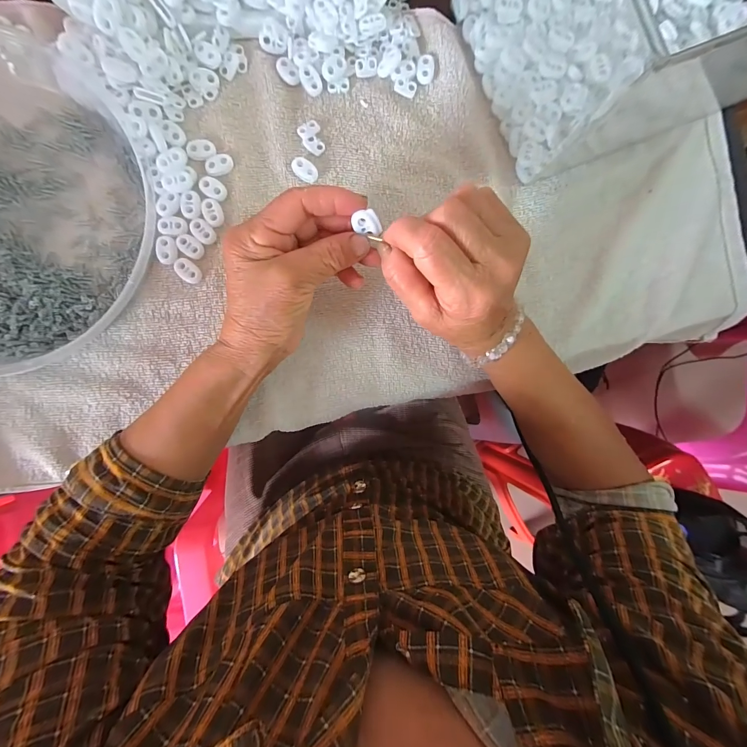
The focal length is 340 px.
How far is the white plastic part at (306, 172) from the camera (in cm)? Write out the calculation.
Edges: (293, 159), (316, 181)
Actual size: about 2.6 cm
Apparent size = sqrt((316 - 293)^2 + (181 - 159)^2) = 32 px
Distance from the camera = focal length * actual size / apparent size = 340 * 2.6 / 32 = 27.6 cm
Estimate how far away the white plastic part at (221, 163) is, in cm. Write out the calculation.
Edges: (204, 165), (234, 165)
Actual size: about 2.4 cm
Apparent size = 234 - 204 = 30 px
Distance from the camera = focal length * actual size / apparent size = 340 * 2.4 / 30 = 27.2 cm
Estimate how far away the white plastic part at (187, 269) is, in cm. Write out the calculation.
Edges: (176, 260), (199, 282)
Actual size: about 2.6 cm
Apparent size = sqrt((199 - 176)^2 + (282 - 260)^2) = 32 px
Distance from the camera = focal length * actual size / apparent size = 340 * 2.6 / 32 = 27.6 cm
